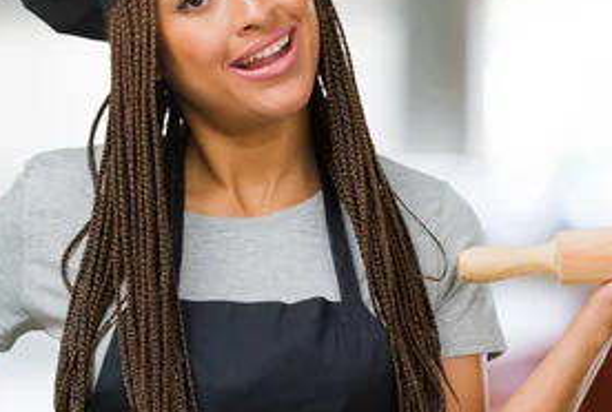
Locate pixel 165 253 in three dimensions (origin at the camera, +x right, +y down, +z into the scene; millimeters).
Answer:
(-100, 34, 1397)

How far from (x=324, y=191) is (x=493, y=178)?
6451mm

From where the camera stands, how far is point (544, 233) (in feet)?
24.4

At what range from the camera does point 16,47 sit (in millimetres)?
4510

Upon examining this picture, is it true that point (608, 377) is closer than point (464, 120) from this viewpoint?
Yes

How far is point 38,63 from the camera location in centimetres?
455

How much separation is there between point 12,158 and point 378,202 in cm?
326

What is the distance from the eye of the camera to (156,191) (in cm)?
141

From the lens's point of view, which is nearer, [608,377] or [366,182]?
[366,182]

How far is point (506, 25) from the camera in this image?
25.8 feet

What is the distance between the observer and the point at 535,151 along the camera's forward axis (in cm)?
781

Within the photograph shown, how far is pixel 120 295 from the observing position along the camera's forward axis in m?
1.40

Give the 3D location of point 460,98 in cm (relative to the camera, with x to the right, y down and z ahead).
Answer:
(62, -44, 797)

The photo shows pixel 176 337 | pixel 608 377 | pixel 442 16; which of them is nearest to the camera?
pixel 176 337

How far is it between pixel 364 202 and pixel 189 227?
0.13 metres

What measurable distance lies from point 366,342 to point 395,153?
652cm

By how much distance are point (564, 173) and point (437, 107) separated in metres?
0.65

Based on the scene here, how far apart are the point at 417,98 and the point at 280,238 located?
21.8 ft

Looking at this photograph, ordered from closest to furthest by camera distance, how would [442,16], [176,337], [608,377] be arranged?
[176,337], [608,377], [442,16]

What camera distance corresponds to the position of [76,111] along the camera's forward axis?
4.59m

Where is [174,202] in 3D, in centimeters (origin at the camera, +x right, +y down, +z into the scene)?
(-10, 0, 145)

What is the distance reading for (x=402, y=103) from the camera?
800cm

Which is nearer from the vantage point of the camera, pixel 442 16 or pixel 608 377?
pixel 608 377
